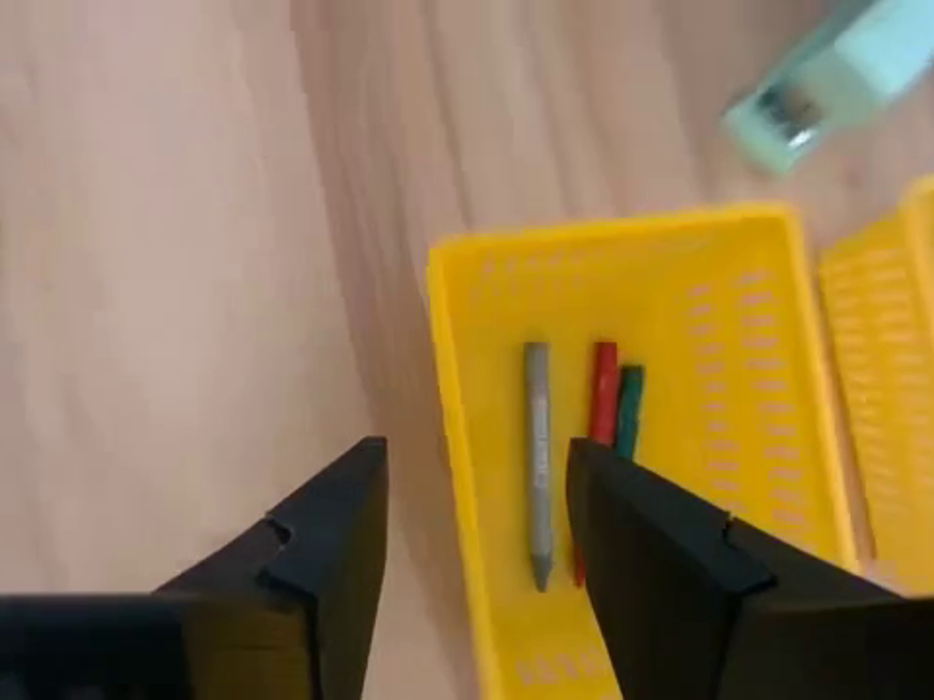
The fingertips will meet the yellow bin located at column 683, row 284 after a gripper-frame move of 80 millimetres to the right, 0 millimetres up and 122 millimetres forward.
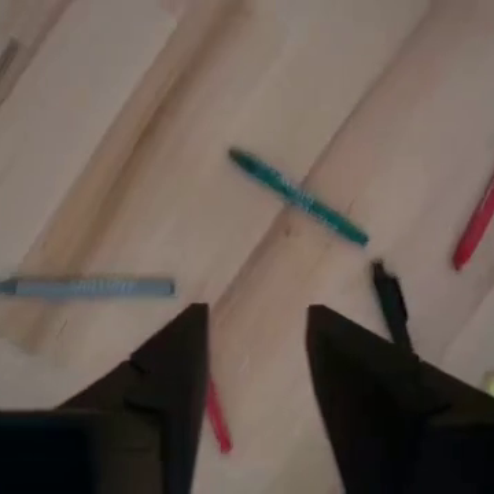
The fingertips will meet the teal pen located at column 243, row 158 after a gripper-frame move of 1 millimetre to the left, 23 millimetres up and 125 millimetres forward.
